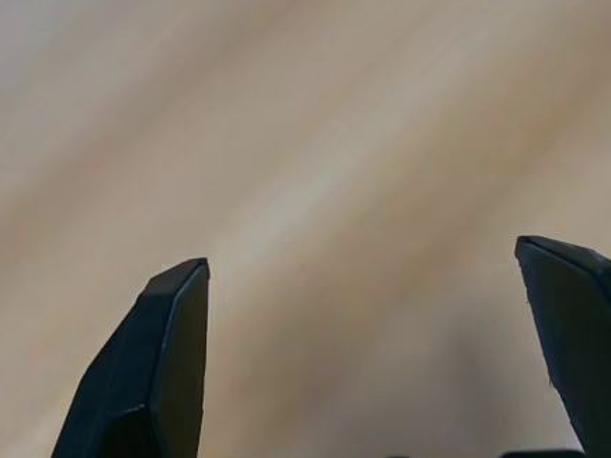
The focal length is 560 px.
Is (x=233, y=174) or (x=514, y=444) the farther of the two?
(x=233, y=174)

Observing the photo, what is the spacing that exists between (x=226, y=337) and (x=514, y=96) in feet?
0.535

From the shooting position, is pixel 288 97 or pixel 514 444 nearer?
pixel 514 444

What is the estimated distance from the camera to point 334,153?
0.254 meters

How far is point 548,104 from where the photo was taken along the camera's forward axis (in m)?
0.243

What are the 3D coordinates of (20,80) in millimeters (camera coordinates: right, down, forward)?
(-164, -85, 317)

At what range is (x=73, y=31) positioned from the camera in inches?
12.68

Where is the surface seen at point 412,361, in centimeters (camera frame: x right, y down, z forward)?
(4.0, 5.0, 21.0)

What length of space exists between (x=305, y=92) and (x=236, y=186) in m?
0.057

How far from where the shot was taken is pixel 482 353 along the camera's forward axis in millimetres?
205

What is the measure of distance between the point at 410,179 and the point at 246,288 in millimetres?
85

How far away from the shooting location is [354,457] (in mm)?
199

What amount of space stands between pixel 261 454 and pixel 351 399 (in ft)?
0.129

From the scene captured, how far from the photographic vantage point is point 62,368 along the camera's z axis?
23.1cm

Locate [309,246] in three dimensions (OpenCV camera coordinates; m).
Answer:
(0.002, 0.008, 0.240)

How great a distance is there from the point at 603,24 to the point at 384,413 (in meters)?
0.195

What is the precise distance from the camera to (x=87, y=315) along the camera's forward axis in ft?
0.785

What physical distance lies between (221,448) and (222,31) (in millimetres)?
204

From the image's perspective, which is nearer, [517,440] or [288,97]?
[517,440]

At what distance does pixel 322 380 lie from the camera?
215 millimetres

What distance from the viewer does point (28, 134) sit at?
29.7cm
